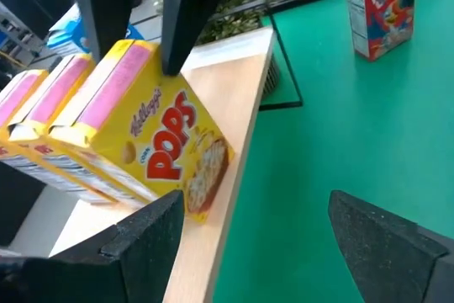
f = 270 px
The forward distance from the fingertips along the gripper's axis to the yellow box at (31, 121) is 6.2 centimetres.
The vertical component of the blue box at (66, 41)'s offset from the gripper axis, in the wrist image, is 6.8 centimetres up.
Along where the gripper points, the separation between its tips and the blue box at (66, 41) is 18.0 centimetres.
